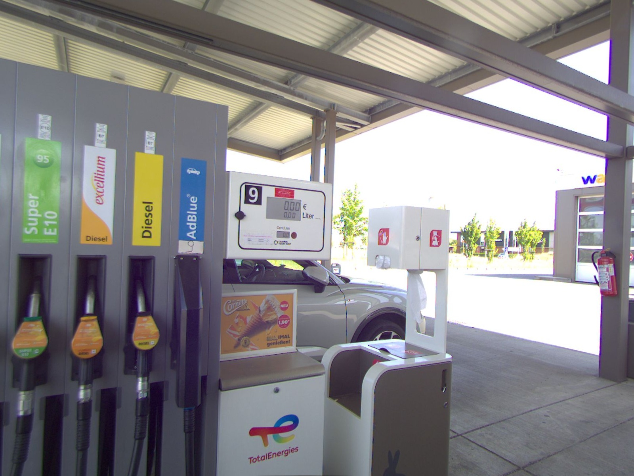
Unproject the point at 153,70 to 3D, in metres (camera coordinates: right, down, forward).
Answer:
(-0.61, -0.60, 1.45)

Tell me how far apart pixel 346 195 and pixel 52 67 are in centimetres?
3314

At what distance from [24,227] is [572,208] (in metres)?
19.8

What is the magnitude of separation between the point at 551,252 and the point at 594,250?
48.6 feet

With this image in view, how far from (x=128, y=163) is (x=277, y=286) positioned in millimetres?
2126

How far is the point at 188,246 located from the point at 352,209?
3250 centimetres

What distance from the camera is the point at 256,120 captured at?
5.49 feet

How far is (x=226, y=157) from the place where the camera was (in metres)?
1.66

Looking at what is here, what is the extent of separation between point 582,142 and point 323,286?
3032 mm

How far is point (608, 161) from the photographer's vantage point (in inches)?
179

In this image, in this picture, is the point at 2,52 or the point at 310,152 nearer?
the point at 2,52

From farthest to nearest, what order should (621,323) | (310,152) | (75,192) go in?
(310,152)
(621,323)
(75,192)

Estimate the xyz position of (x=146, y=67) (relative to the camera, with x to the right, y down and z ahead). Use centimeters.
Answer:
(-63, -60, 141)

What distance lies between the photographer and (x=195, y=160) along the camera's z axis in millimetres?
1578

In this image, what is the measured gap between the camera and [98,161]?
1279 mm

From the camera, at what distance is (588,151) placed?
4.42m

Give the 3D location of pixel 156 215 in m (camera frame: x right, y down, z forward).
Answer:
(-0.58, -0.08, 1.38)

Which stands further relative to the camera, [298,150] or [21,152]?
[298,150]

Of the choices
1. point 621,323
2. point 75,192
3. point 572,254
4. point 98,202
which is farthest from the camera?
point 572,254

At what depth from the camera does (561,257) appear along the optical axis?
56.4 ft

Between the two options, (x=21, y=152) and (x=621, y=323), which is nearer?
(x=21, y=152)

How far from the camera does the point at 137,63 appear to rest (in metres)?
1.35

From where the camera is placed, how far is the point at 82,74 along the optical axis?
48.2 inches
